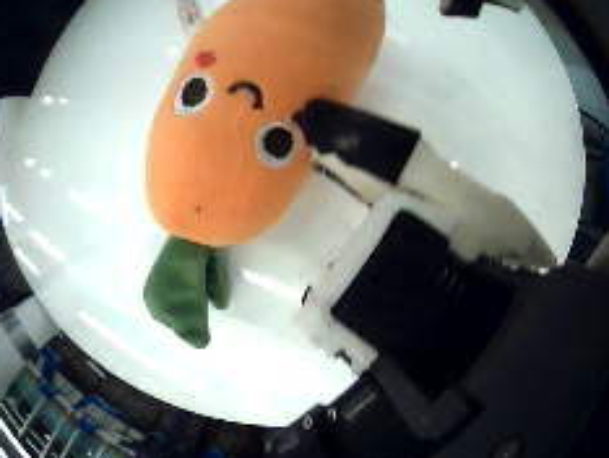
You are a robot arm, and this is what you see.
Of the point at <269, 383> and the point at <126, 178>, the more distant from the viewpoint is the point at <269, 383>.
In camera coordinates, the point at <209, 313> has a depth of 125 millimeters.
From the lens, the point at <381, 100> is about 97 millimeters away.
